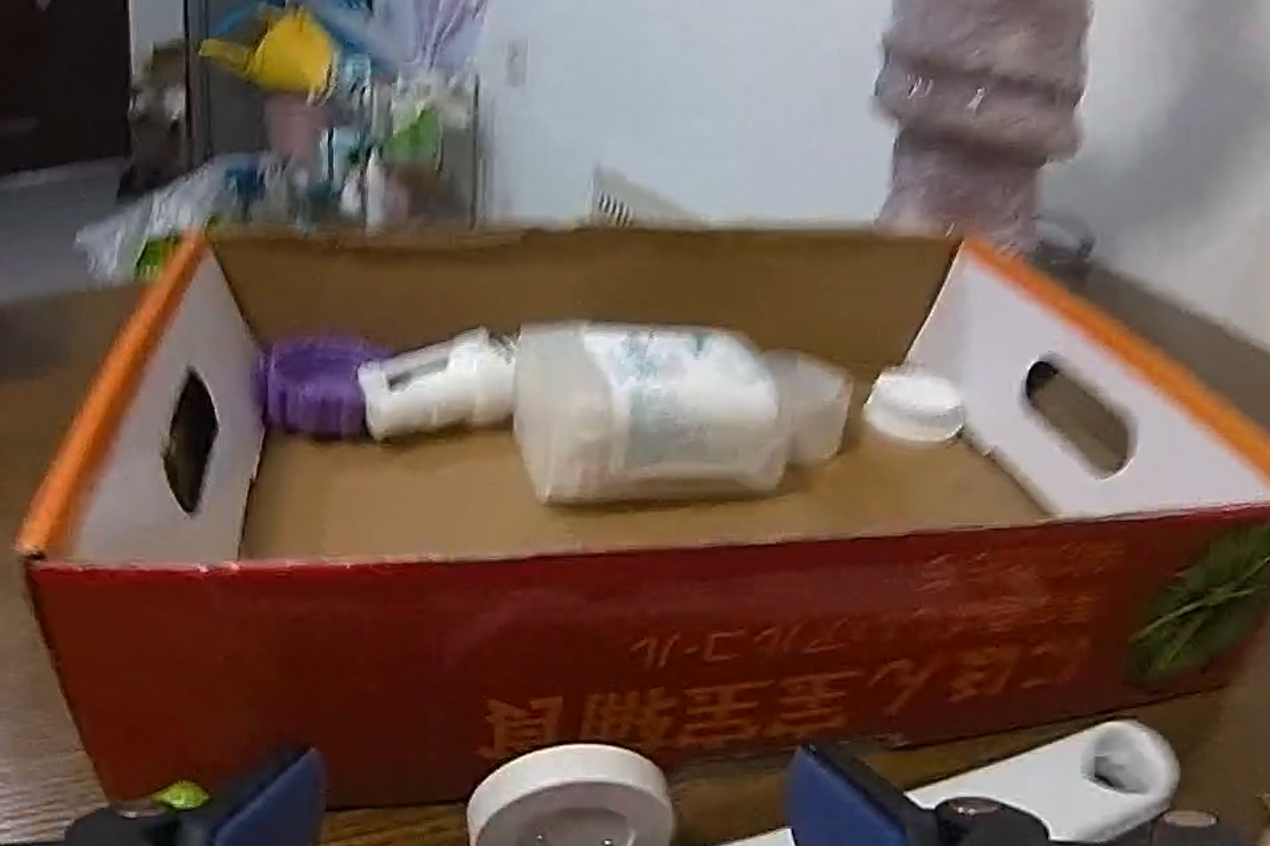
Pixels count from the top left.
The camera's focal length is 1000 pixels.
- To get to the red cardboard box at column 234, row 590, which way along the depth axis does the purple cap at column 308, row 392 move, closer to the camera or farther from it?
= closer
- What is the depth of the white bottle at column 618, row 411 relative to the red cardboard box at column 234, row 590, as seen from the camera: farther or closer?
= farther
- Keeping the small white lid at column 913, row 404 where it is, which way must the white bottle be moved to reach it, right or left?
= right
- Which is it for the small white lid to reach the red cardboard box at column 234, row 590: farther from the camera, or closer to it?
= closer
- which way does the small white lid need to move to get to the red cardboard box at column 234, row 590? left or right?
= left
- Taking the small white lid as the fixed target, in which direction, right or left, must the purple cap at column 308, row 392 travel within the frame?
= right
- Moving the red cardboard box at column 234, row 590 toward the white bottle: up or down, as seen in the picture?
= up
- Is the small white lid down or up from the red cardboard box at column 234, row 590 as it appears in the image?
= up
